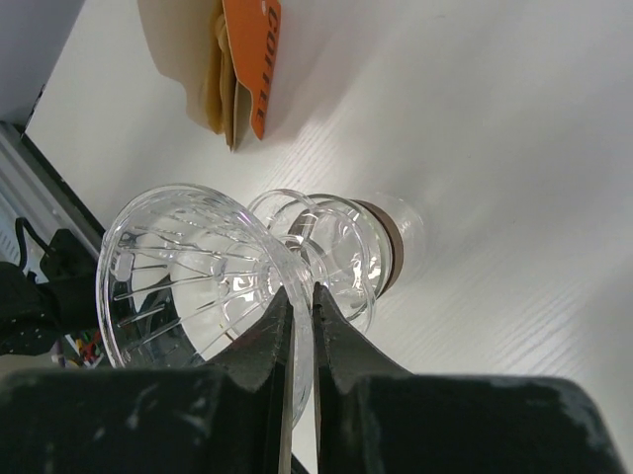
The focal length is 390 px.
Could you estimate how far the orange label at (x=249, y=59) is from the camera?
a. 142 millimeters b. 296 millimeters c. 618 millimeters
b. 296 millimeters

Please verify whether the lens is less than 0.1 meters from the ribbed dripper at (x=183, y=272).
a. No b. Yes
a. No

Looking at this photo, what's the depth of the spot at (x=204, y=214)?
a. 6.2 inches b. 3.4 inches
a. 6.2 inches

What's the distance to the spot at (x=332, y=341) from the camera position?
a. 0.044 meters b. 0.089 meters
b. 0.089 meters

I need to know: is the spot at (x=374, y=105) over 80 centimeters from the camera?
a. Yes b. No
b. No

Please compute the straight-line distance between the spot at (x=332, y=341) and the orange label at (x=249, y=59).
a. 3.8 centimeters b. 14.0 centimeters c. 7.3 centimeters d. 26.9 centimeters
d. 26.9 centimeters

